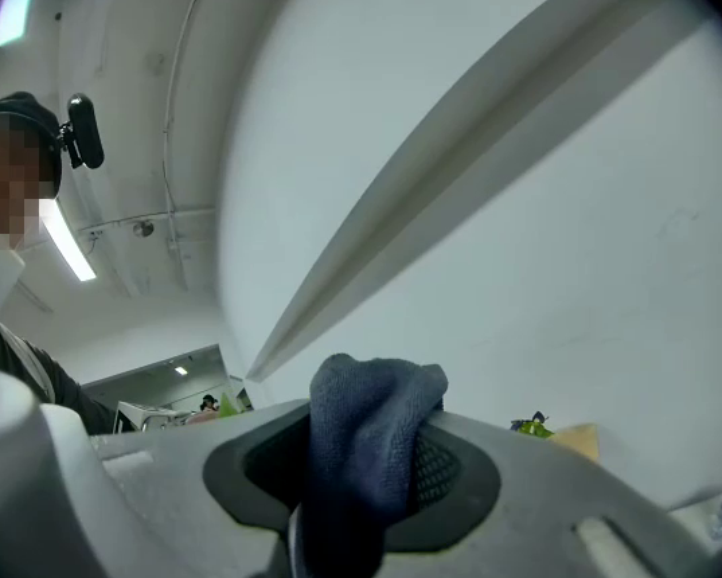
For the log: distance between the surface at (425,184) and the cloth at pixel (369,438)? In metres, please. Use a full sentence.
The straight-line distance between the surface at (425,184) and the cloth at pixel (369,438) is 0.560 m.
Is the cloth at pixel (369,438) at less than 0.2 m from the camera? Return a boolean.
True
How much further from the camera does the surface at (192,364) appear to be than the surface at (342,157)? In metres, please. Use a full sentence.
The depth gap between the surface at (342,157) and the farther surface at (192,364) is 4.149 m.
